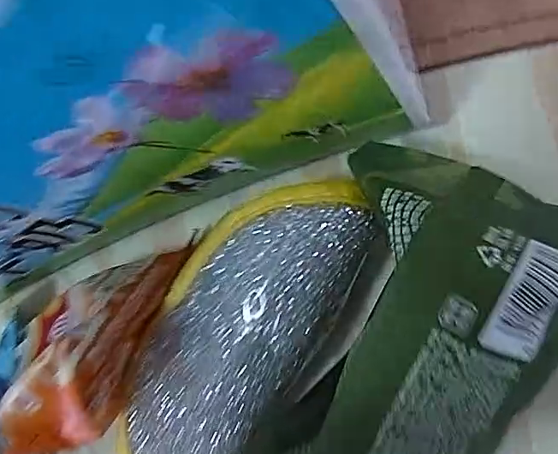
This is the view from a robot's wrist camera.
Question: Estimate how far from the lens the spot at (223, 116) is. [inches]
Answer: Around 5.1 in.

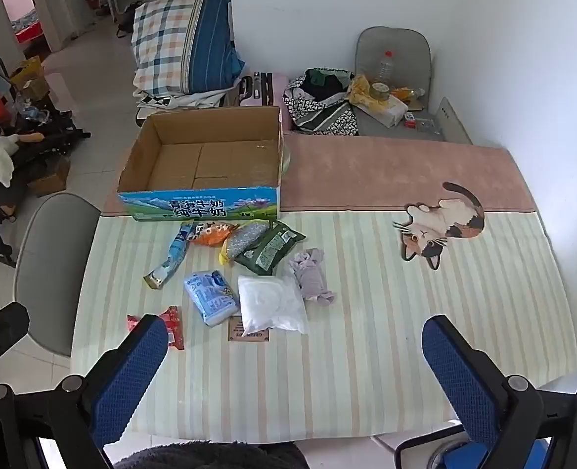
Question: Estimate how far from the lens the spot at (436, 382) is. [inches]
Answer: Around 18.2 in.

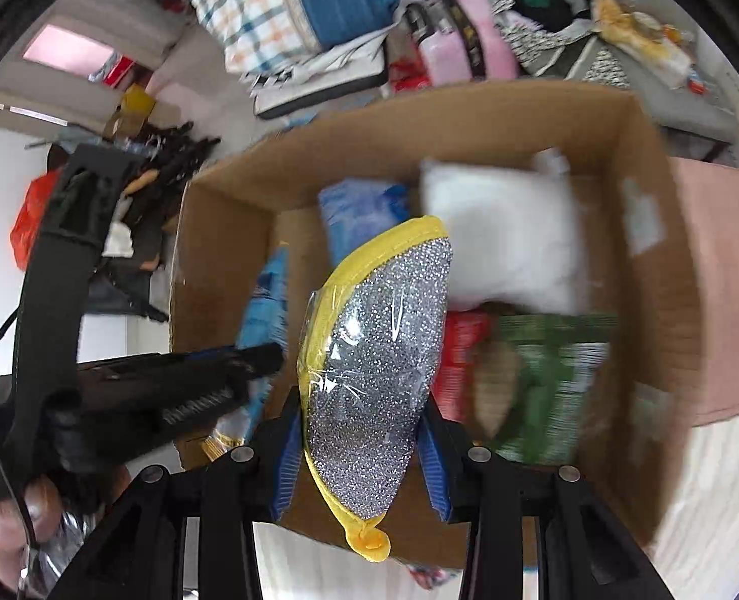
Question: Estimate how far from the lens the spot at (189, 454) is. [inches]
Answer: Around 7.5 in.

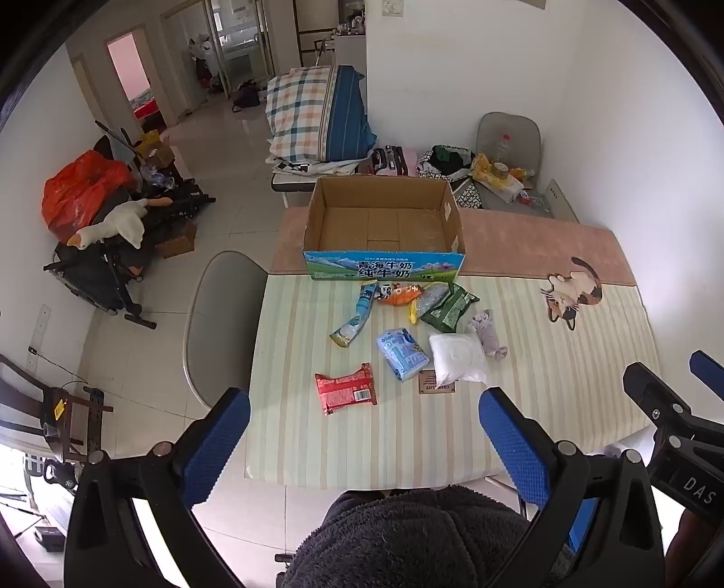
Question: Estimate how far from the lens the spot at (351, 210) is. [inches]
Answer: Around 28.4 in.

